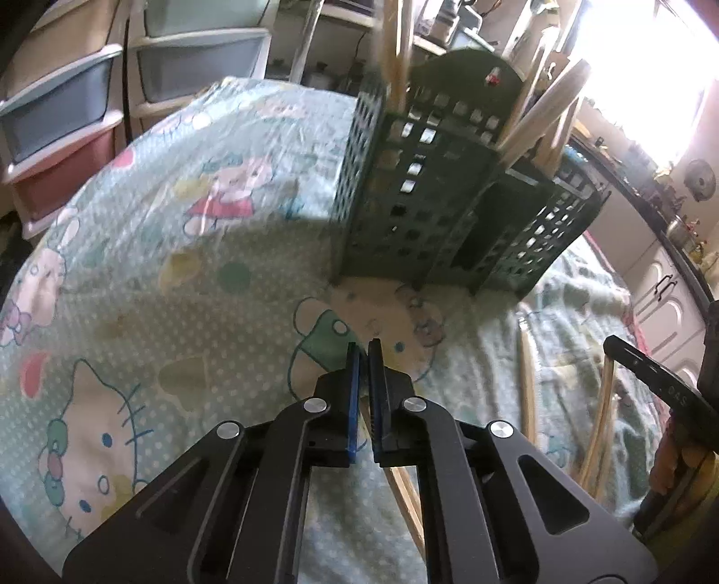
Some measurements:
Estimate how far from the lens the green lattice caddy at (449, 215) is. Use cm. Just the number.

14.2

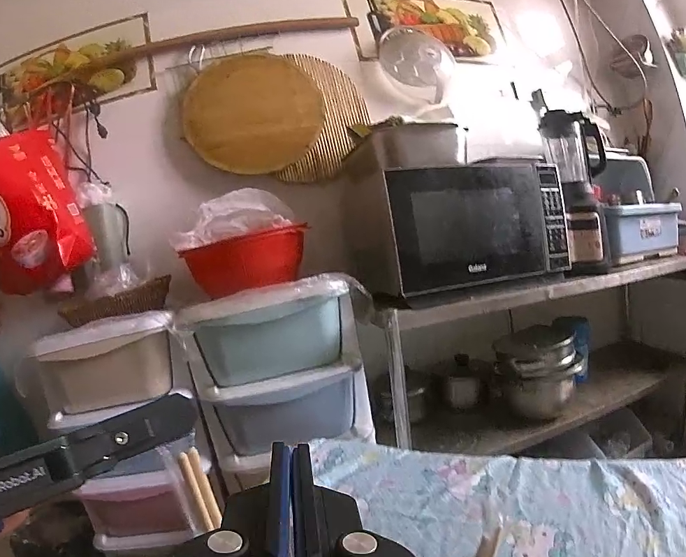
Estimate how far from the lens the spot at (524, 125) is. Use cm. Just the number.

130.4

